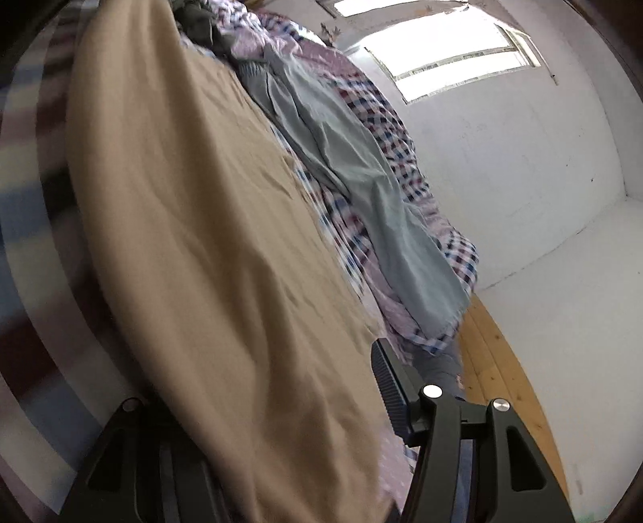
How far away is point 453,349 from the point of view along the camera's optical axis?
0.814 meters

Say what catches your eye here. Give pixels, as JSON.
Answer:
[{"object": "tan garment", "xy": [201, 225]}]

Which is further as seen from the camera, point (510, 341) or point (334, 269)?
point (510, 341)

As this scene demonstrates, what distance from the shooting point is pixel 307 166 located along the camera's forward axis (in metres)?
0.504

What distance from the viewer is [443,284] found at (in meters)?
0.643

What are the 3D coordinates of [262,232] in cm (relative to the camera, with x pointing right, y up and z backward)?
(-4.8, 4.1, -20.9)

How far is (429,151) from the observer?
1066mm

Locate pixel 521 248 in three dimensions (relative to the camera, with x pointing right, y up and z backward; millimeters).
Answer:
(1262, 190, -1139)

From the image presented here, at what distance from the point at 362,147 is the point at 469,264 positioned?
1.636ft

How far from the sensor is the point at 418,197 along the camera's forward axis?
84.3cm

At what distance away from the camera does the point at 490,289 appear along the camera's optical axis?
1258 mm

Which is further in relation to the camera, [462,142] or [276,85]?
[462,142]

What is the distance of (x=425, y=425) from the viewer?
6.3cm

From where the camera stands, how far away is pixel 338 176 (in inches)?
22.52

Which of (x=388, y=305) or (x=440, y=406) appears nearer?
(x=440, y=406)

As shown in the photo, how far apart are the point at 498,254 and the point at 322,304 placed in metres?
1.440

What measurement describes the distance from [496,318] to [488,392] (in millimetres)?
492

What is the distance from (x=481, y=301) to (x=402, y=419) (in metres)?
1.402
